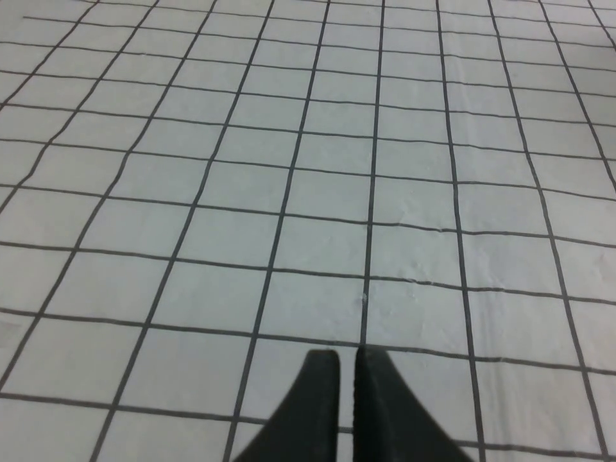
<question>Give me the range from the camera to the point at (382, 387).</question>
<answer>approx. 9.6 centimeters</answer>
<question>Give me the range from the camera to the point at (420, 210).</question>
<answer>approx. 32.4 centimeters</answer>
<question>Give me the range from the camera to the point at (370, 68).</question>
<answer>approx. 44.2 centimeters</answer>
<question>Give me the range from the camera to the point at (174, 160).</question>
<answer>approx. 35.3 centimeters</answer>
<question>Give me the range from the camera to the point at (541, 26).</question>
<answer>approx. 50.8 centimeters</answer>
<question>Give me the range from the camera to the point at (284, 376).</question>
<answer>approx. 24.5 centimeters</answer>
<question>How far from the camera would you say the point at (99, 128) is?</question>
<answer>approx. 37.3 centimeters</answer>
